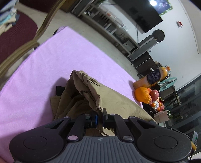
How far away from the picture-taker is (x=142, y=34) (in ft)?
6.41

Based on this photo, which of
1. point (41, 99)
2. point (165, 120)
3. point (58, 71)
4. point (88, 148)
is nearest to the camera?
point (88, 148)

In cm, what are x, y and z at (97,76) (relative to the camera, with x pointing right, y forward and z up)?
(-1.4, 38.9, 5.4)

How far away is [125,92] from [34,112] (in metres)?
0.43

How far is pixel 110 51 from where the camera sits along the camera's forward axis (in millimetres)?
1755

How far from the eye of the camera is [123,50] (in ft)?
7.54

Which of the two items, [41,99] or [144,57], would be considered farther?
[144,57]

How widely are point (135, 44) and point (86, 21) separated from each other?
1338 mm

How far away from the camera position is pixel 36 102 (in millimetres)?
181

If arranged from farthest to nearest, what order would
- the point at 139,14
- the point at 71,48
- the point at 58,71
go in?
the point at 139,14, the point at 71,48, the point at 58,71

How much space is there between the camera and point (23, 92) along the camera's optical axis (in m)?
0.16

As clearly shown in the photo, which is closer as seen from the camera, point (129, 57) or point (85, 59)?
point (85, 59)

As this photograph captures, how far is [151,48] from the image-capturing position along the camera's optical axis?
7.021 feet

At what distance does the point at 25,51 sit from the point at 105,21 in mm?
2141

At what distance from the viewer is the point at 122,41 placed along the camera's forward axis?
7.016ft

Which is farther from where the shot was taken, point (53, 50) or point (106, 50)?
point (106, 50)

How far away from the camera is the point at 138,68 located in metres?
2.30

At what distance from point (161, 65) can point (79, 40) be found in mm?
2918

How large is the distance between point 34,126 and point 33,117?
0.065 feet

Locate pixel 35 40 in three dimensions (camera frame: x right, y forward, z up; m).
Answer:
(-0.232, 0.238, 0.172)

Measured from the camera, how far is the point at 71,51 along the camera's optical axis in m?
0.35

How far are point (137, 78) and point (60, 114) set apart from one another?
2.20m

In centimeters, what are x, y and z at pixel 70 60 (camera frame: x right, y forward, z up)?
(-11.1, 32.1, 10.4)
